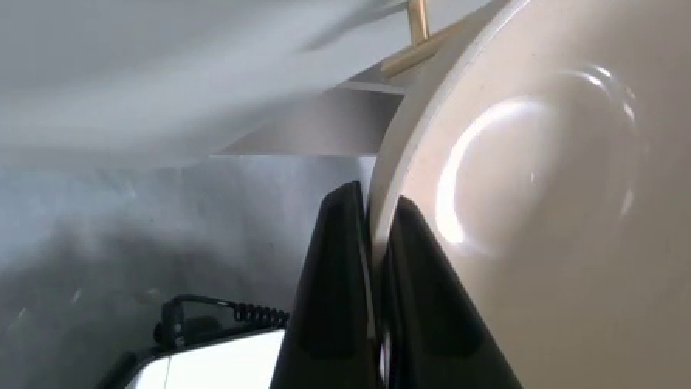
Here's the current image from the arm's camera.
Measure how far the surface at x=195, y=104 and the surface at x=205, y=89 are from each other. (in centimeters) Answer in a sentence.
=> distance from the surface at x=195, y=104 to the surface at x=205, y=89 is roughly 4.2cm
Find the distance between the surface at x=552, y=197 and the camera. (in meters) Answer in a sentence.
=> Relative to the camera, the surface at x=552, y=197 sits at a depth of 0.160m.
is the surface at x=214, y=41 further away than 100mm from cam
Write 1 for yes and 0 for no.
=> 1
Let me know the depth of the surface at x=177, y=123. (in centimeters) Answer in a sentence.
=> Relative to the camera, the surface at x=177, y=123 sits at a depth of 42.0cm.
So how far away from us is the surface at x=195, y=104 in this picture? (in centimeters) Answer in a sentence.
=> The range from the camera to the surface at x=195, y=104 is 37.1cm.
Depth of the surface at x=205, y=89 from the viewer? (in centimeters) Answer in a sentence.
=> From where the picture was taken, the surface at x=205, y=89 is about 33.4cm away.
